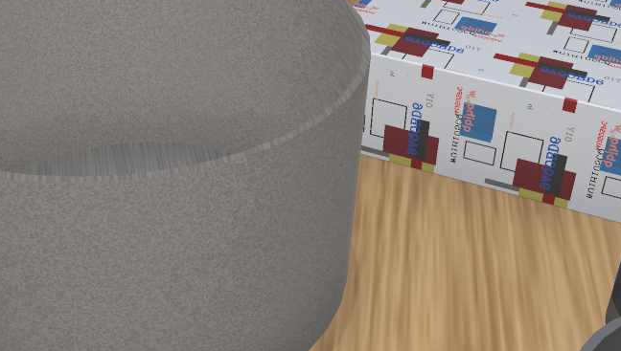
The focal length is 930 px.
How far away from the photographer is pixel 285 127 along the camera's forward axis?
47.2 centimetres

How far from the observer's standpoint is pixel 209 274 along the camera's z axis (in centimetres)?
32.2

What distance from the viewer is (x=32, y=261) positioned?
30.6cm

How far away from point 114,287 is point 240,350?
62 mm

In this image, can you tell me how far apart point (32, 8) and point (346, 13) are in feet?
0.511

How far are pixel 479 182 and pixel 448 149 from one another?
0.024 meters

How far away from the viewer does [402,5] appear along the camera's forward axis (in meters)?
0.524

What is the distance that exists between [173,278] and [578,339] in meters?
0.185

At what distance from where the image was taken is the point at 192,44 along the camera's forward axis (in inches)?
18.65

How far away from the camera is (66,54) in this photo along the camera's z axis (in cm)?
46.7

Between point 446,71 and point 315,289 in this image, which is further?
point 446,71

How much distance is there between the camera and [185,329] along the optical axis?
0.332 meters

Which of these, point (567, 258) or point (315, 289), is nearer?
point (315, 289)

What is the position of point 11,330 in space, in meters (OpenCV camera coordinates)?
(-0.104, 0.054, 0.328)

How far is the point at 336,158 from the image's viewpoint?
34.3 cm

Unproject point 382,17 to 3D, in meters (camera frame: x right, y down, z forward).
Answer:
(0.040, -0.086, 0.510)

